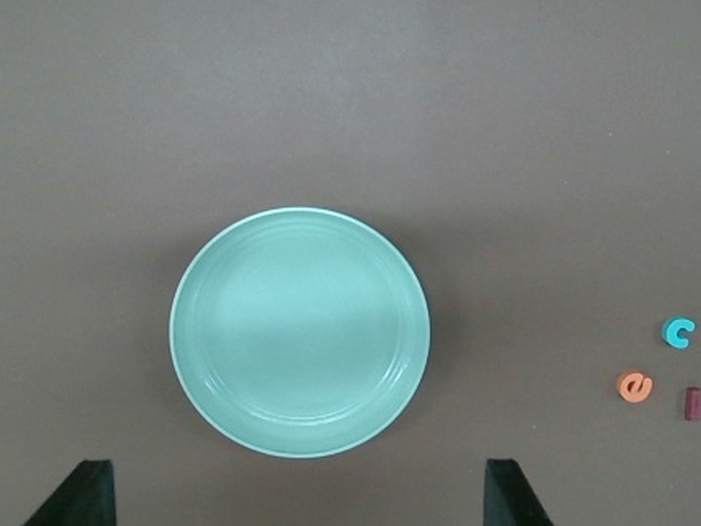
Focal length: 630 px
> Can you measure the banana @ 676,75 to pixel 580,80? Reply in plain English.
I don't see a banana.
